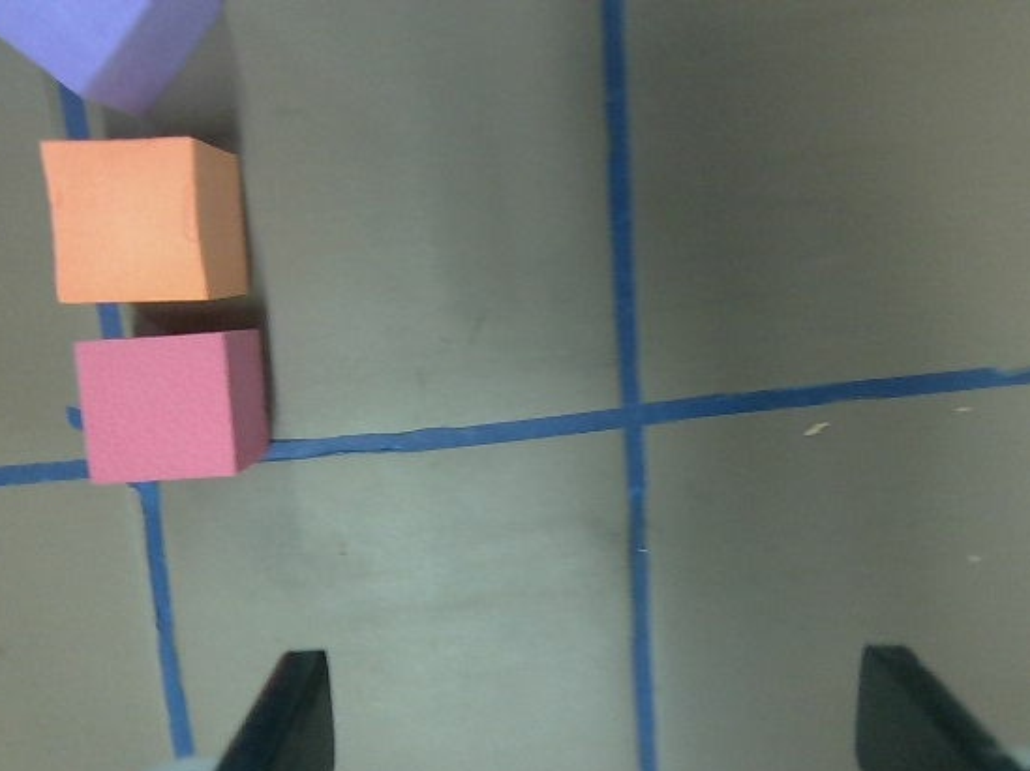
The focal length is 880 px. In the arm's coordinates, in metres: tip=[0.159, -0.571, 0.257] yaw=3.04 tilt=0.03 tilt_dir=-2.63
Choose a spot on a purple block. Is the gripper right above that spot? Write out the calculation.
Purple block: pixel (113, 51)
Spot straight below the gripper: (552, 424)
Gap right in the picture ≈ -0.166 m
Gap up in the picture ≈ 0.155 m
Picture right, in the arm's axes = (cos(yaw), sin(yaw)) = (cos(3.04), sin(3.04)) = (-0.995, 0.101)
Picture up, in the arm's axes = (-sin(yaw), cos(yaw)) = (-0.101, -0.995)
Move = gap right * picture right + gap up * picture up = -0.166 * (-0.995, 0.101) + 0.155 * (-0.101, -0.995) = (0.150, -0.171) m
Goal = tip + move = (0.159, -0.571) + (0.150, -0.171) = (0.309, -0.742) m
Length of the move = sqrt(0.150^2 + (-0.171)^2) = 0.227 m
Lined up (within 0.02 m)? 0.227 >= 0.02, so no
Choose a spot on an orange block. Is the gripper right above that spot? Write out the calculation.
Orange block: pixel (147, 211)
Spot straight below the gripper: (552, 424)
Gap right in the picture ≈ -0.159 m
Gap up in the picture ≈ 0.097 m
Picture right, in the arm's axes = (cos(yaw), sin(yaw)) = (cos(3.04), sin(3.04)) = (-0.995, 0.101)
Picture up, in the arm's axes = (-sin(yaw), cos(yaw)) = (-0.101, -0.995)
Move = gap right * picture right + gap up * picture up = -0.159 * (-0.995, 0.101) + 0.097 * (-0.101, -0.995) = (0.148, -0.113) m
Goal = tip + move = (0.159, -0.571) + (0.148, -0.113) = (0.307, -0.684) m
Length of the move = sqrt(0.148^2 + (-0.113)^2) = 0.186 m
Lined up (within 0.02 m)? 0.186 >= 0.02, so no
